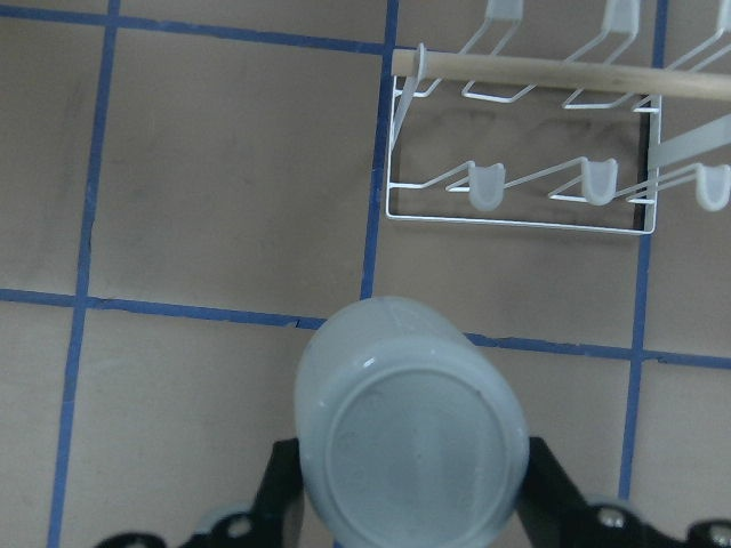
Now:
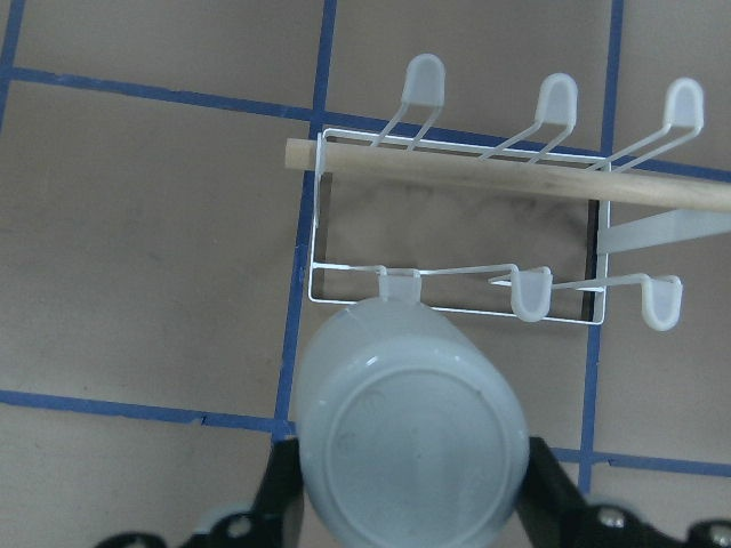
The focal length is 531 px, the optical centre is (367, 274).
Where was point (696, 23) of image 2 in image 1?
out of view
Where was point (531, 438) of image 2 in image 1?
on the gripper
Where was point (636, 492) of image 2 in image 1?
[684, 386]
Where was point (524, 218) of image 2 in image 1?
[580, 139]
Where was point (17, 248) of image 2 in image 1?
[131, 176]
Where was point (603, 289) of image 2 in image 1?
[654, 200]
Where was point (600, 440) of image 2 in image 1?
[650, 339]
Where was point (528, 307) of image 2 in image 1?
[597, 192]
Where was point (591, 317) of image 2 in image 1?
[642, 228]
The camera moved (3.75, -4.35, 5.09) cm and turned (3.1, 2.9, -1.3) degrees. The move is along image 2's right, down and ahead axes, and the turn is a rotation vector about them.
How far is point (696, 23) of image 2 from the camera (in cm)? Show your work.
In image 1: out of view, so can't triangulate
Depth by eye ≈ 44.8 cm
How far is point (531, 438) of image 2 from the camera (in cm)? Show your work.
In image 1: it moves with the camera, so can't triangulate
Depth by eye ≈ 14.9 cm
